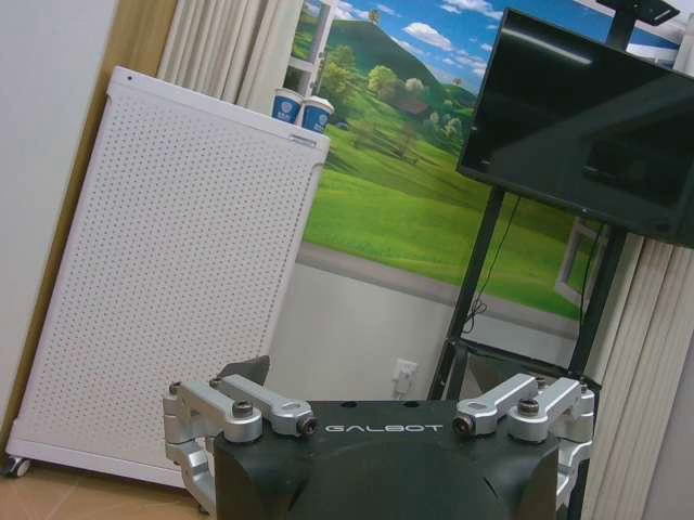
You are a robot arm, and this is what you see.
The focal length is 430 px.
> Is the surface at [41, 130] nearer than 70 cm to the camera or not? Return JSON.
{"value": false}
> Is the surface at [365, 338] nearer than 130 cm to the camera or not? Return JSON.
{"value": false}
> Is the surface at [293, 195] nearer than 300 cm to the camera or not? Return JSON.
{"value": true}
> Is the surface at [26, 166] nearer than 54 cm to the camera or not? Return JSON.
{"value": false}
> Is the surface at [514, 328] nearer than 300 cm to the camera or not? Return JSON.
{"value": true}
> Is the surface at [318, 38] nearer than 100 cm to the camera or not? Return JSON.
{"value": false}
